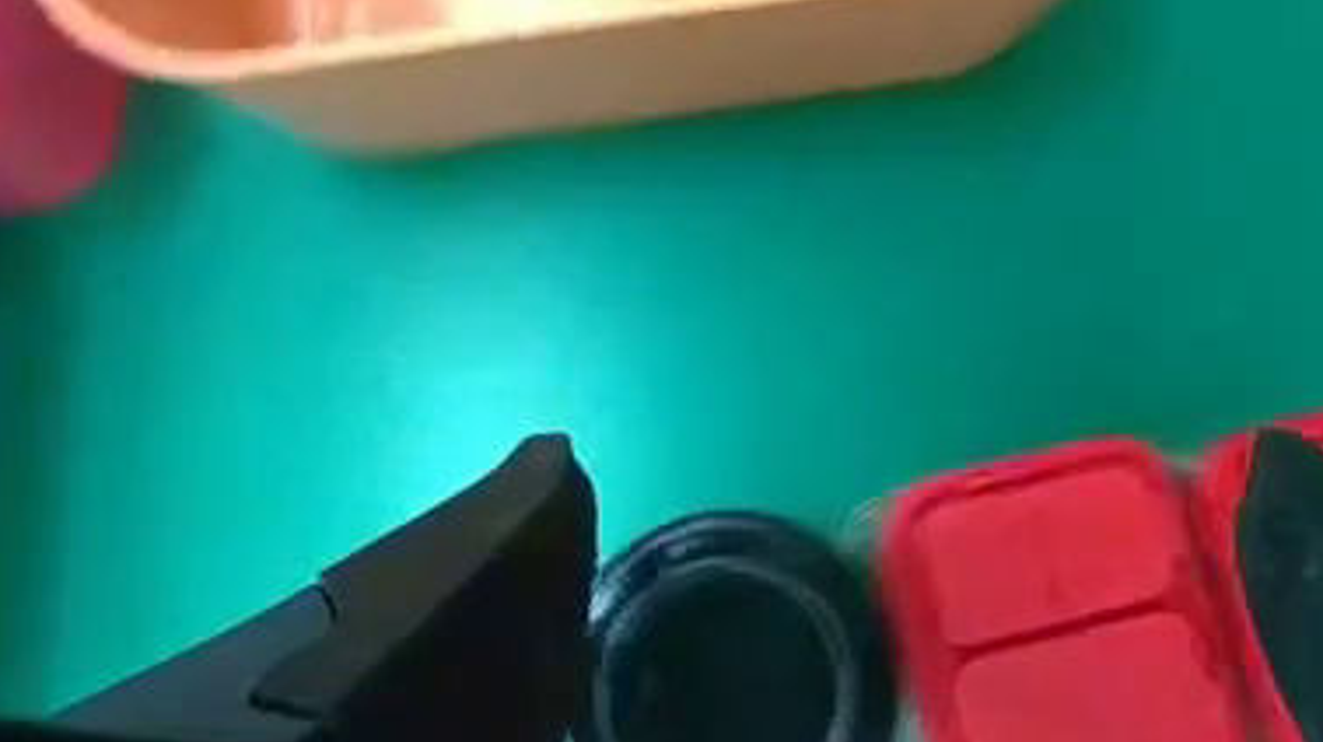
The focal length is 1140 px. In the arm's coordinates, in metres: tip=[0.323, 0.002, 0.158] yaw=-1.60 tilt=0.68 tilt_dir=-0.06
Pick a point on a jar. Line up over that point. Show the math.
Jar: at (726, 691)
Spot straight below the gripper: (867, 570)
Gap right in the picture ≈ -0.020 m
Gap up in the picture ≈ -0.018 m
Picture right, in the arm's axes = (cos(yaw), sin(yaw)) = (cos(-1.60), sin(-1.60)) = (-0.029, -1.000)
Picture up, in the arm's axes = (-sin(yaw), cos(yaw)) = (1.000, -0.029)
Move = gap right × picture right + gap up × picture up = -0.020 × (-0.029, -1.000) + (-0.018) × (1.000, -0.029) = (-0.017, 0.021) m
Goal = tip + move = (0.323, 0.002) + (-0.017, 0.021) = (0.306, 0.023) m
Distance to move = √((-0.017)² + 0.021²) = 0.027 m
Lined up before the move (within 0.02 m)? 0.027 ≥ 0.02, so no
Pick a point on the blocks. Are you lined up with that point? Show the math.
Blocks: at (1065, 670)
Spot straight below the gripper: (867, 570)
Gap right in the picture ≈ 0.029 m
Gap up in the picture ≈ -0.015 m
Picture right, in the arm's axes = (cos(yaw), sin(yaw)) = (cos(-1.60), sin(-1.60)) = (-0.029, -1.000)
Picture up, in the arm's axes = (-sin(yaw), cos(yaw)) = (1.000, -0.029)
Move = gap right × picture right + gap up × picture up = 0.029 × (-0.029, -1.000) + (-0.015) × (1.000, -0.029) = (-0.016, -0.029) m
Goal = tip + move = (0.323, 0.002) + (-0.016, -0.029) = (0.307, -0.027) m
Distance to move = √((-0.016)² + (-0.029)²) = 0.033 m
Lined up (within 0.02 m)? 0.033 ≥ 0.02, so no
